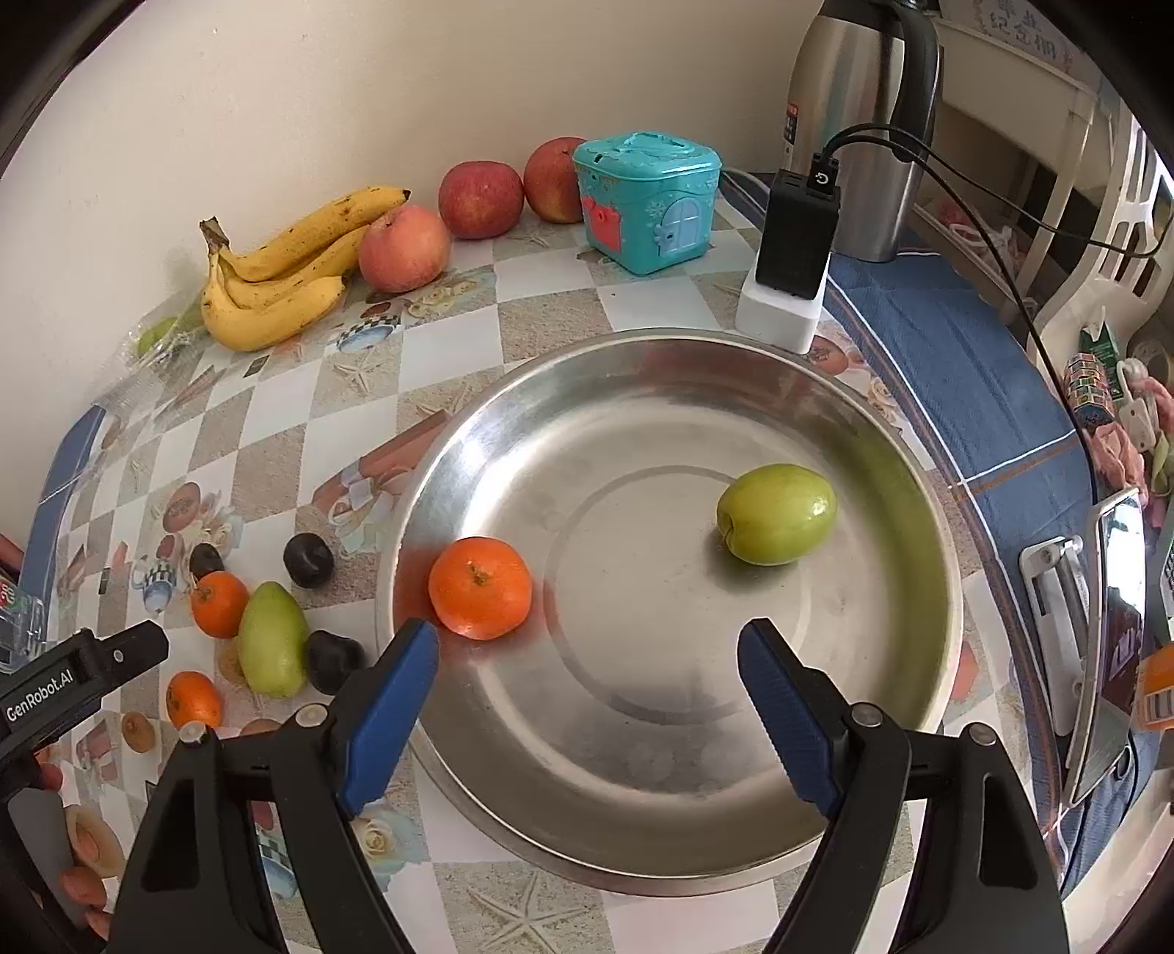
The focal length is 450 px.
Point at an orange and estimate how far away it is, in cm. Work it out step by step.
Pixel: (480, 588)
Endpoints: (427, 588), (533, 588)
Span in pixels = 533 - 427 = 106 px
Physical span: about 4.0 cm
Distance from the camera = focal length * physical span / span in pixels = 450 * 4.0 / 106 = 17.0 cm
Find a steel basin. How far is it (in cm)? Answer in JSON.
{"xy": [866, 411], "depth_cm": 17.4}
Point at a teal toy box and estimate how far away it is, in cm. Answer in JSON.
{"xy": [646, 199], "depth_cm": 22.3}
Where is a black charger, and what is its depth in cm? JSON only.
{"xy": [792, 249], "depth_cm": 19.2}
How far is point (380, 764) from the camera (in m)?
0.068
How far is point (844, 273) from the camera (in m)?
0.273
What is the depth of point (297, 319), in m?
0.282
